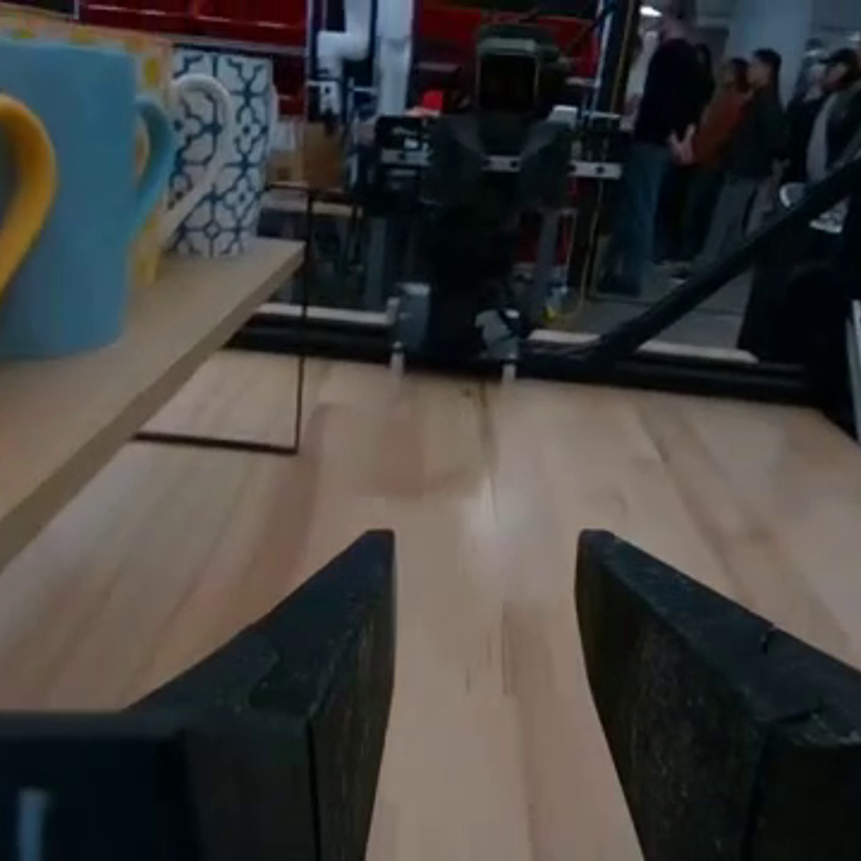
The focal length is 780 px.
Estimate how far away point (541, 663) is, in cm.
36.3
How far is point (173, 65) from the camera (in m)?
0.37
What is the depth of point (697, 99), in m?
3.70
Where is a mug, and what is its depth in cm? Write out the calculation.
Position in the image: (218, 230)
Edge pixels: (215, 253), (226, 52)
Size in the image = √((226 − 215)² + (253 − 52)²) = 201 px
True size ≈ 10.1 cm
Distance = focal length × true size ÷ size in the image = 780 × 10.1 ÷ 201 = 39.2 cm
